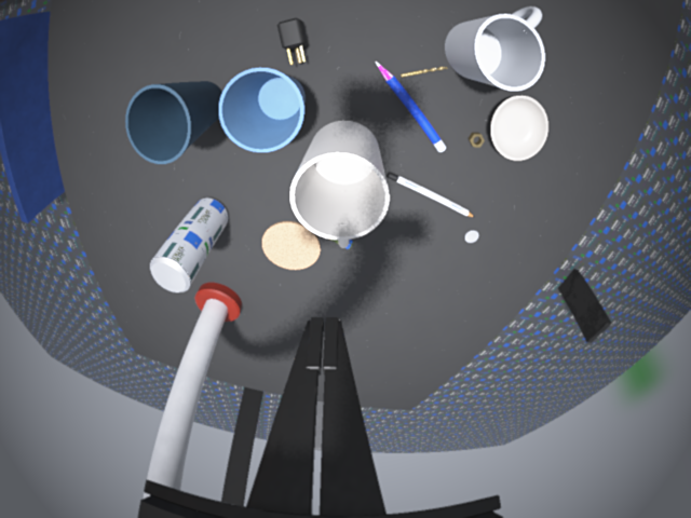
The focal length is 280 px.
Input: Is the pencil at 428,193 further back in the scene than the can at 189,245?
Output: Yes
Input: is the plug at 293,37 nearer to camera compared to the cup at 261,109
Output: Yes
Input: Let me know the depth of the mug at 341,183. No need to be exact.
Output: 13 inches
